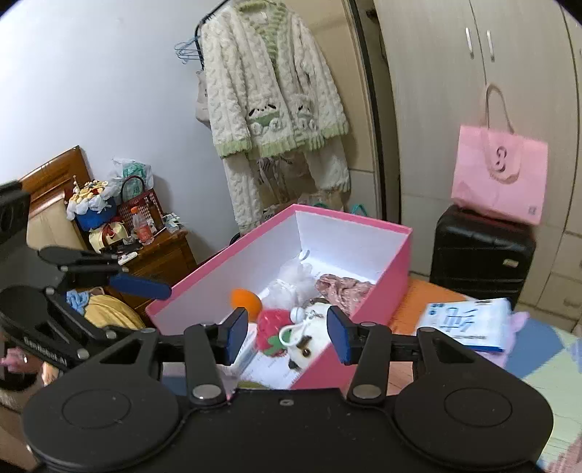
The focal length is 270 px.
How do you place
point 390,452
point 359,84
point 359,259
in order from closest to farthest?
point 390,452
point 359,259
point 359,84

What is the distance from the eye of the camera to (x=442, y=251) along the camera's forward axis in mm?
772

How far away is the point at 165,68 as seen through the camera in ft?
3.577

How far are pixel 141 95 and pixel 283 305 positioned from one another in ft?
4.435

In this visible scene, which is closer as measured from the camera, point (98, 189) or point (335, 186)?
point (98, 189)

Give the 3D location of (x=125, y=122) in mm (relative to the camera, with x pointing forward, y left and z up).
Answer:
(1087, 818, 660)

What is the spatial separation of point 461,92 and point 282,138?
2.187ft

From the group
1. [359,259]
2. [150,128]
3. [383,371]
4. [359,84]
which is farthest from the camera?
[150,128]

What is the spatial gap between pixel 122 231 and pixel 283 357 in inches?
43.01

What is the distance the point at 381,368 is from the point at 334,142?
122.0cm

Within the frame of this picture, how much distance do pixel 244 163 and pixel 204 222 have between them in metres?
0.717

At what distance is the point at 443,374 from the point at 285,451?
0.143 feet

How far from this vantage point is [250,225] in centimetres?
108.6

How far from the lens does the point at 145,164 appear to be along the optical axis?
3.823 ft

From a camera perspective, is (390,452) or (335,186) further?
(335,186)

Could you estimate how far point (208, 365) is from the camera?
0.069 meters

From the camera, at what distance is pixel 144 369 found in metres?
0.062

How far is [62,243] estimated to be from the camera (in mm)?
933

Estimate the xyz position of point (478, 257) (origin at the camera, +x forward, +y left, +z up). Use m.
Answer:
(0.683, -0.589, -0.015)

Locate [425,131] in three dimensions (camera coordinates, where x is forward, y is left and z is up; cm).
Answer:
(80.2, -49.3, 42.8)

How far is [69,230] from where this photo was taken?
946 millimetres

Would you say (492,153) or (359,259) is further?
(492,153)

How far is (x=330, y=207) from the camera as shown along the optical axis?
1.193 m
